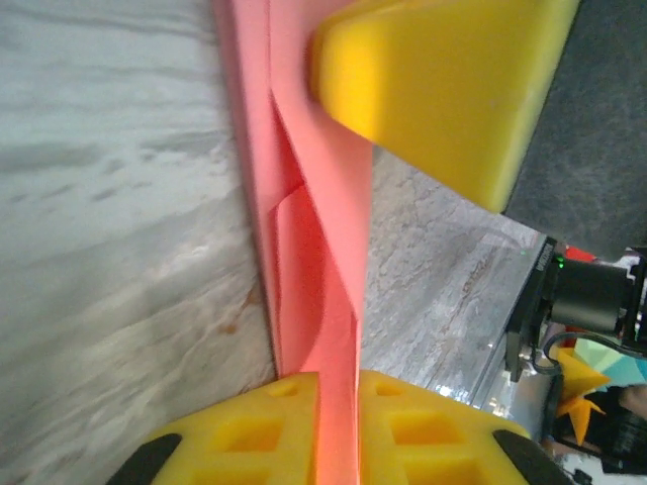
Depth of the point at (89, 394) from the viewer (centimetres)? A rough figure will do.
6 centimetres.
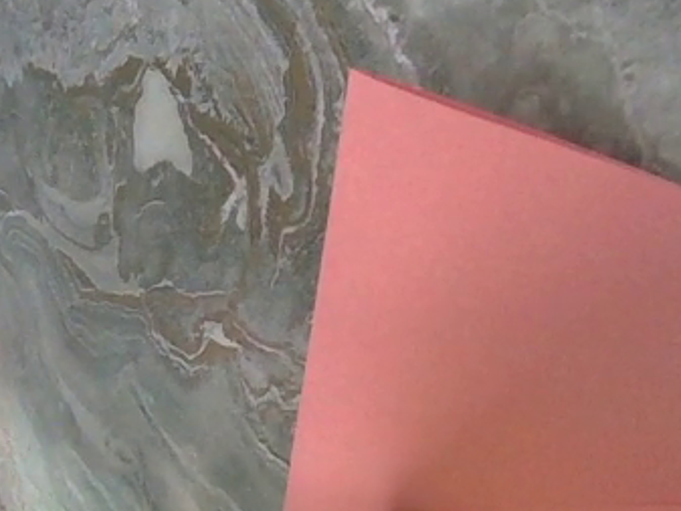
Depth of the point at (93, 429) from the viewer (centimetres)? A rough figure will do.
18 centimetres.
